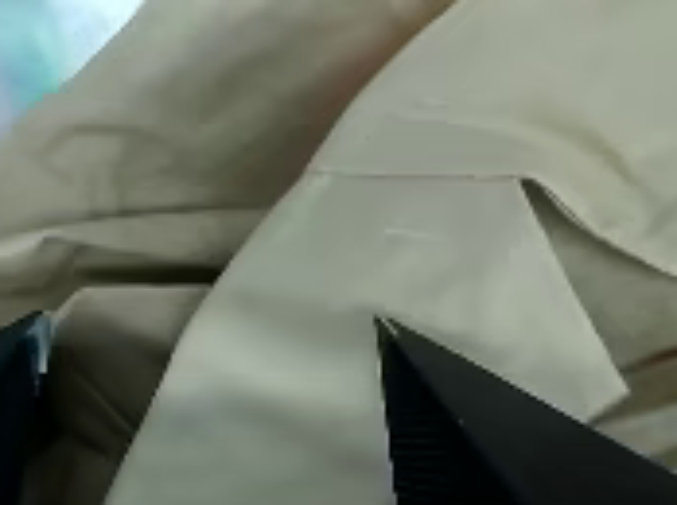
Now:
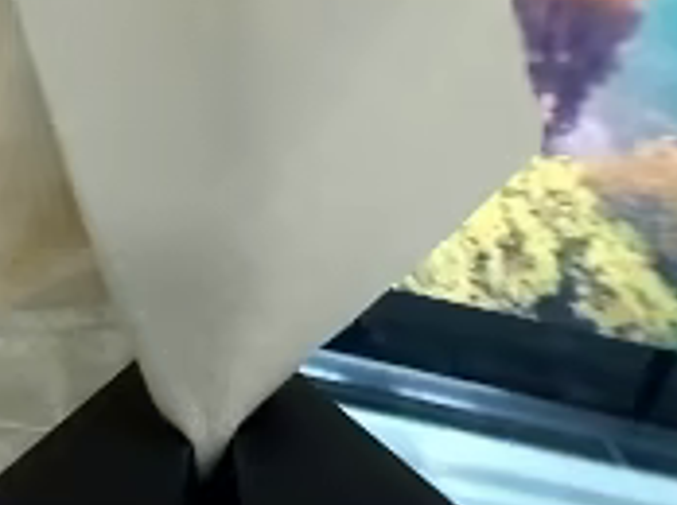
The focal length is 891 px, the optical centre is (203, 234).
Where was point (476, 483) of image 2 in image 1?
out of view
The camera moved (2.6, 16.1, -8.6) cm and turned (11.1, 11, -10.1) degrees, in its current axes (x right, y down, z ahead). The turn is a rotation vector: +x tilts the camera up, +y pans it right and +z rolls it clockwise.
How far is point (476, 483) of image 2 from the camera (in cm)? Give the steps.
Same point in image 1: out of view, so can't triangulate
Depth by eye: about 39.7 cm
